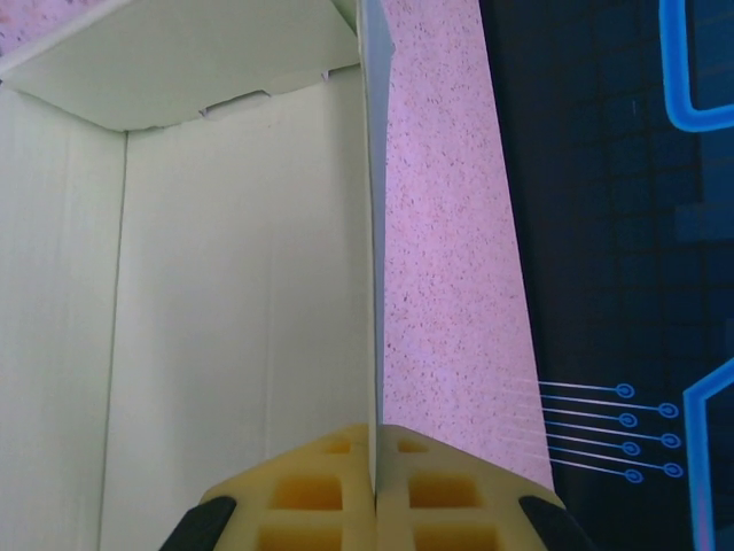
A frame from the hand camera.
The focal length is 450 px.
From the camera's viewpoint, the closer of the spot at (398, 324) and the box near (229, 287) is the box near (229, 287).
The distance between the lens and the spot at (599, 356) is forty-nine centimetres.
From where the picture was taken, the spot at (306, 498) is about seven centimetres away.
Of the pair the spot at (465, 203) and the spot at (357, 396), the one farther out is the spot at (465, 203).
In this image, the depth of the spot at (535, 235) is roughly fifty centimetres.
